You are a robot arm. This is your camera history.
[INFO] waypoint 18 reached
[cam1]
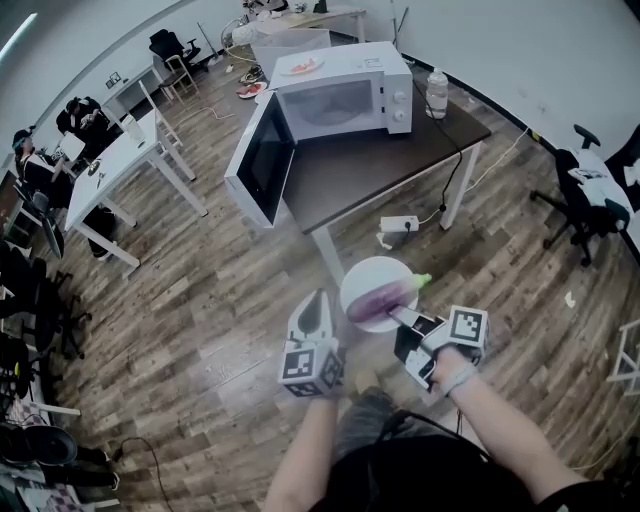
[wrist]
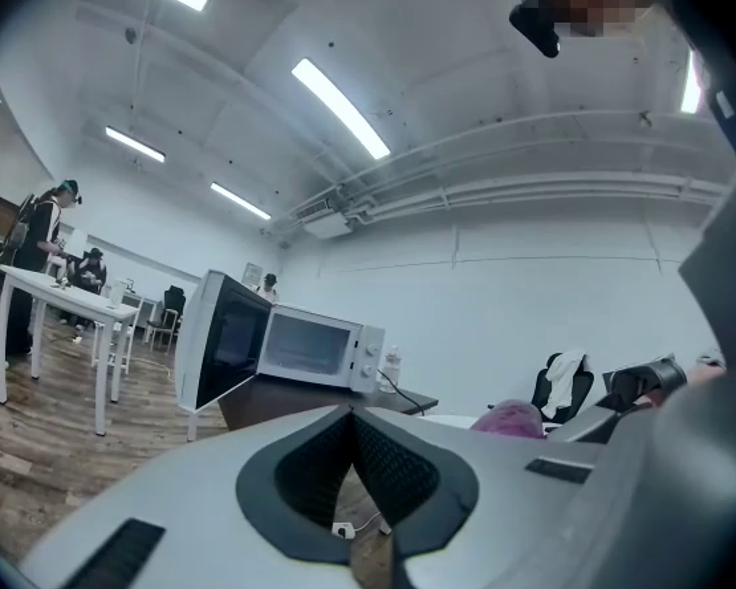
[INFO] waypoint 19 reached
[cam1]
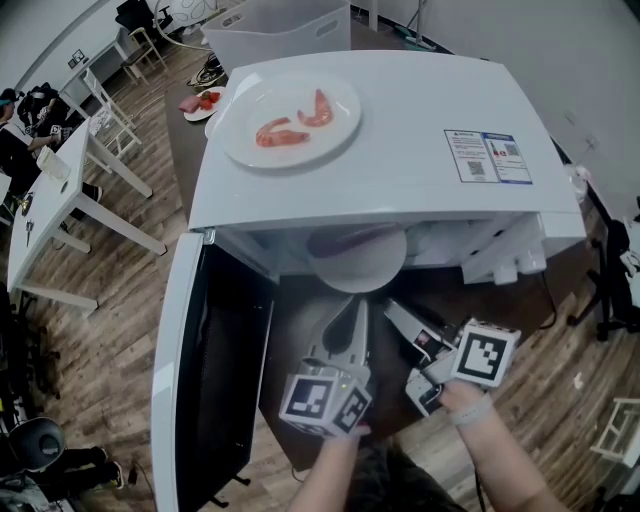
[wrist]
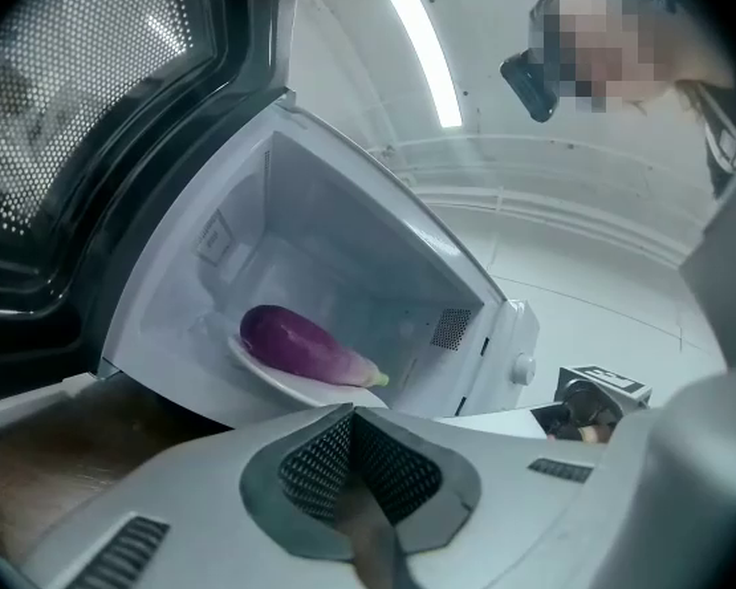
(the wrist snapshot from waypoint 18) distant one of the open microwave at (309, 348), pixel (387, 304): pixel (387, 304)
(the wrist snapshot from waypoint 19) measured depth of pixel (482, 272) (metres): 0.22
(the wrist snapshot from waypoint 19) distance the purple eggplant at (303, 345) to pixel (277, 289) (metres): 0.26
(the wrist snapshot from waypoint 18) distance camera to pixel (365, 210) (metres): 2.89
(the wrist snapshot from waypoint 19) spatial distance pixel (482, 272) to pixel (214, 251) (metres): 0.34
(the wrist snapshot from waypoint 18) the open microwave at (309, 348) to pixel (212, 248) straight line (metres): 4.48
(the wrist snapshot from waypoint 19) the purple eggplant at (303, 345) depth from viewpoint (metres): 0.13
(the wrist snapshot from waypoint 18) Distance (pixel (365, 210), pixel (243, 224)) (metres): 3.13
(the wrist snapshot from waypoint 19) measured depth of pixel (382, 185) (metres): 0.16
